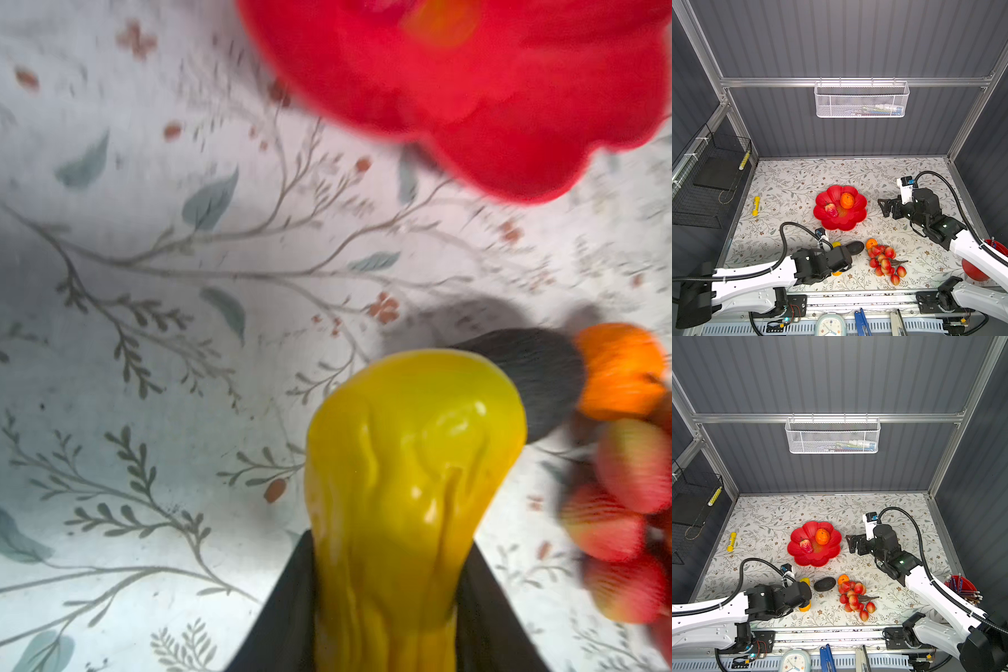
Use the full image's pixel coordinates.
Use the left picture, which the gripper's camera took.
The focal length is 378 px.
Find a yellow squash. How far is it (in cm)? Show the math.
Location: (416, 453)
Opposite edges: (307, 510), (485, 510)
Size in pixels = 485 − 307 = 178 px
Real size ≈ 3.6 cm
Depth = focal length × real size ÷ size in pixels = 378 × 3.6 ÷ 178 = 7.6 cm
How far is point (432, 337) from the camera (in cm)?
19.4
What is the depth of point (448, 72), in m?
0.20
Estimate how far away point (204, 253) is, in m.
0.16
